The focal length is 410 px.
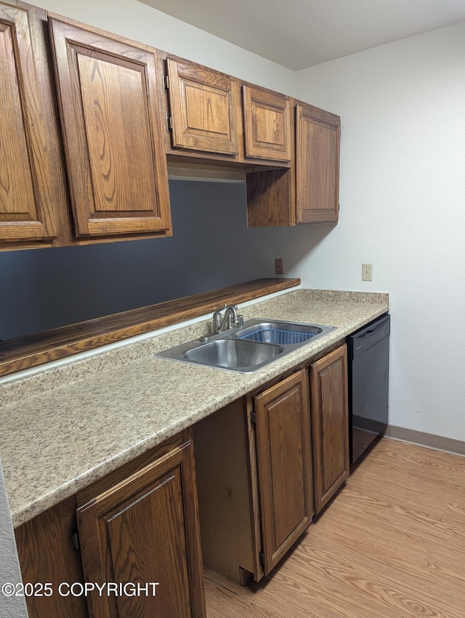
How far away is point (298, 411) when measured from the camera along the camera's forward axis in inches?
68.7

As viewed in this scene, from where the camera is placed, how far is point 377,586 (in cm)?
163

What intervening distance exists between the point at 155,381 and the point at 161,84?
1074 millimetres

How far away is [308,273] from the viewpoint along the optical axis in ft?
9.41

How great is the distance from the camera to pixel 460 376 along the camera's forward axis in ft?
7.89

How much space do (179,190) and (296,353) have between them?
2.15 metres

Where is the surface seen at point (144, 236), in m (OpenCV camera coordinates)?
(-0.32, -0.27, 1.51)

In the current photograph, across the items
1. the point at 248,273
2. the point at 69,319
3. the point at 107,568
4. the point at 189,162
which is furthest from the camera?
the point at 69,319

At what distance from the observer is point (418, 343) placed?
8.27 feet

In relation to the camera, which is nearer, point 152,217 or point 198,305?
point 152,217

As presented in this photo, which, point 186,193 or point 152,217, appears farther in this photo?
point 186,193

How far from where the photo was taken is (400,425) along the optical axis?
105 inches

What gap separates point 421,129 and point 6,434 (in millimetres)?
2452

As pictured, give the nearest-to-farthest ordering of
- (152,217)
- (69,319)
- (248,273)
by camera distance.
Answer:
(152,217) → (248,273) → (69,319)

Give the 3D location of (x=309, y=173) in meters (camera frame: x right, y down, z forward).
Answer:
(0.43, -0.75, 2.29)

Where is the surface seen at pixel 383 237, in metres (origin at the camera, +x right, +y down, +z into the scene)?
(0.93, -0.44, 2.53)

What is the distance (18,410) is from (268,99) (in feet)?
5.54

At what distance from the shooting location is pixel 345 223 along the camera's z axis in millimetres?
2654

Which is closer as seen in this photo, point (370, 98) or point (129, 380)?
point (129, 380)

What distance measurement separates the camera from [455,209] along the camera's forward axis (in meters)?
2.26

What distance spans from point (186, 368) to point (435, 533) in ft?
4.55

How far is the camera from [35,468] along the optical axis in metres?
0.96

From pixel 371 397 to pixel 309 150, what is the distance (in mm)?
1449
